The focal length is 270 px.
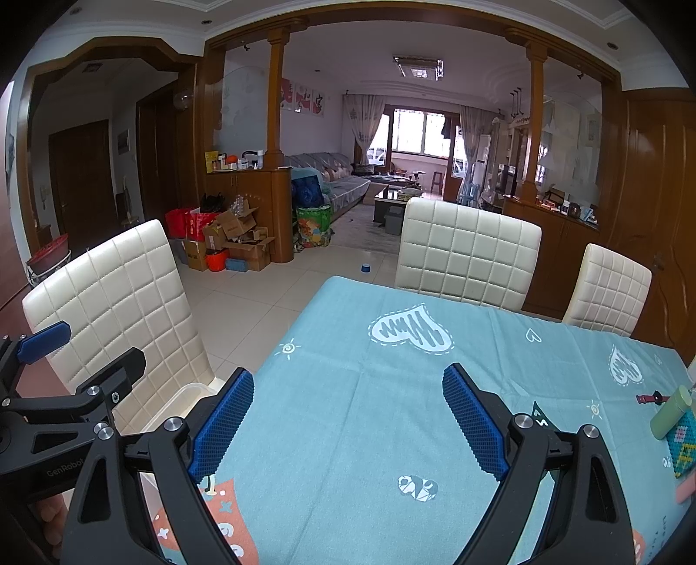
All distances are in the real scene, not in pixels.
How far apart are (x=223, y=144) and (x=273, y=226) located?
106.1 cm

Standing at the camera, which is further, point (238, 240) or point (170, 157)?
point (170, 157)

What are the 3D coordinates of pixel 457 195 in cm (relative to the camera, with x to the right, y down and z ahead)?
(239.6, -218.0, 519.3)

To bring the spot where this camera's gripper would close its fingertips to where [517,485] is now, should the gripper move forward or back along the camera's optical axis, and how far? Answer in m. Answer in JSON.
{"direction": "back", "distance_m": 0.084}

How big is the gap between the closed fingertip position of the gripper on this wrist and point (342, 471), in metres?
0.23

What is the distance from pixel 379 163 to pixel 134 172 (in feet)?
15.99

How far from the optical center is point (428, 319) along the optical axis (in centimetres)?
53.7

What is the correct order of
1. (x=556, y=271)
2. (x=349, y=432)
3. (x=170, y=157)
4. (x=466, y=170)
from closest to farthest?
(x=349, y=432) < (x=556, y=271) < (x=170, y=157) < (x=466, y=170)

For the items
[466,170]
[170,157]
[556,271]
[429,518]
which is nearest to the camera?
[429,518]

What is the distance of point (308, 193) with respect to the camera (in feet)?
8.67

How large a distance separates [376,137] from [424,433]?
614.1 centimetres

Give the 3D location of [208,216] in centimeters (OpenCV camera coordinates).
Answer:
(-123.3, -69.6, 206.1)

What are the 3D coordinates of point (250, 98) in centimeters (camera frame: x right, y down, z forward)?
(-90.0, -182.5, 186.5)

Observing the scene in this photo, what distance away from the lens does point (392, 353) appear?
45.2cm

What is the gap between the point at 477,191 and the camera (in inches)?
183.58

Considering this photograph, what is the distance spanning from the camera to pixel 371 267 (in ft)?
8.03

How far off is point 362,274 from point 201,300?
4.494ft

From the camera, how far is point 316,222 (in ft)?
8.64

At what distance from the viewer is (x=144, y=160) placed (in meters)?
2.31

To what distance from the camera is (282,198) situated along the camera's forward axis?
2148mm

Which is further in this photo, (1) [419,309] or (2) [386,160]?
(2) [386,160]

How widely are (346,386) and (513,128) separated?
490.9 centimetres

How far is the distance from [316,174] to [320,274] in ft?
3.78

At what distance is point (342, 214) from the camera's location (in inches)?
149.17

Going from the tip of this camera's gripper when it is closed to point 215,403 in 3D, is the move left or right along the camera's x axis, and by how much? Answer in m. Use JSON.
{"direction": "left", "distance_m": 0.050}

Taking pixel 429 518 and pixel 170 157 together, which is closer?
pixel 429 518

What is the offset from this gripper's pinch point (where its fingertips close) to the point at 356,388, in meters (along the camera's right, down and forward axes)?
(0.013, 0.103, 0.257)
